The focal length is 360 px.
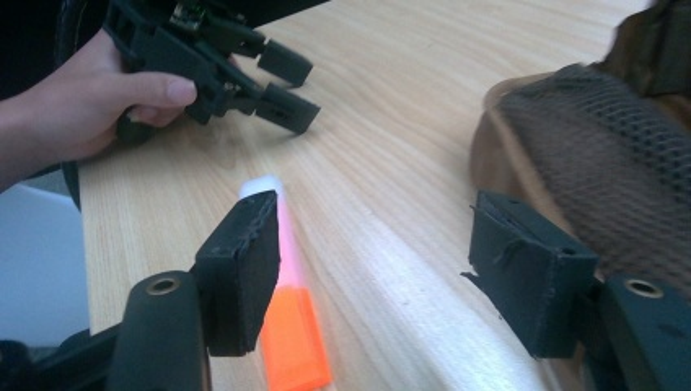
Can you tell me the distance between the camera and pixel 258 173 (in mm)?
237

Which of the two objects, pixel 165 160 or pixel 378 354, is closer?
pixel 378 354

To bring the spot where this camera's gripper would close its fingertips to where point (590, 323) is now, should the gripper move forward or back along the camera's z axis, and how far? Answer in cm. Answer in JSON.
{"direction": "back", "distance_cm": 4.7}

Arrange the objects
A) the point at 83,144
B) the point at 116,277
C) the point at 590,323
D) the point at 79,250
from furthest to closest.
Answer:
the point at 79,250 → the point at 83,144 → the point at 116,277 → the point at 590,323

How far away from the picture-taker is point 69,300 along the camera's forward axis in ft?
3.113

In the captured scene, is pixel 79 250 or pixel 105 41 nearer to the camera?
pixel 105 41

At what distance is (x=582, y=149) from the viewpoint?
0.486 ft

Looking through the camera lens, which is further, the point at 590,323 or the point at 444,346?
the point at 444,346

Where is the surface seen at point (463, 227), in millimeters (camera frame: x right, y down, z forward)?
(62, 17, 184)

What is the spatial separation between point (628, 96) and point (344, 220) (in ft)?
0.469

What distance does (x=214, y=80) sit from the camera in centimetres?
20.3

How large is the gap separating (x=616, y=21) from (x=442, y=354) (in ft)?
1.101

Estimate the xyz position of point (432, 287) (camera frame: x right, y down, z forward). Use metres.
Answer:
(0.041, 0.043, 0.164)

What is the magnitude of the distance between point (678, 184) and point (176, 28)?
25.4 cm

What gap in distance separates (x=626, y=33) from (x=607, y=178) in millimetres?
95

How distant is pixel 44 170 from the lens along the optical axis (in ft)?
0.852

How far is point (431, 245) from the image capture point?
7.08 inches

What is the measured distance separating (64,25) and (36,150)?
0.086 metres

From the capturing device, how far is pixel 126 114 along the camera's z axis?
0.242 metres

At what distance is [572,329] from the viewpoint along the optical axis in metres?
0.070

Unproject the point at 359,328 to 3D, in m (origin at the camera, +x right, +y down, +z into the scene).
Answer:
(0.006, 0.059, 0.156)

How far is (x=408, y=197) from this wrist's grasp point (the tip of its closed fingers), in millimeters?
95

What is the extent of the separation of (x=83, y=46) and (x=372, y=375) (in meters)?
0.261

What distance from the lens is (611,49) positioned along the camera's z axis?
0.601ft

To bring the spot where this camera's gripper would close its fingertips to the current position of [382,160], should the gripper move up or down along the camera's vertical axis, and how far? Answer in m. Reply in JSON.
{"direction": "up", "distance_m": 0.029}

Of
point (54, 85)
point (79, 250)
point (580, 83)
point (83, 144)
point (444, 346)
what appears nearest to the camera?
point (444, 346)

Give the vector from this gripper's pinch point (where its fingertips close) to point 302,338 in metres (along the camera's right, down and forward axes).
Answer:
(-0.026, 0.052, 0.031)
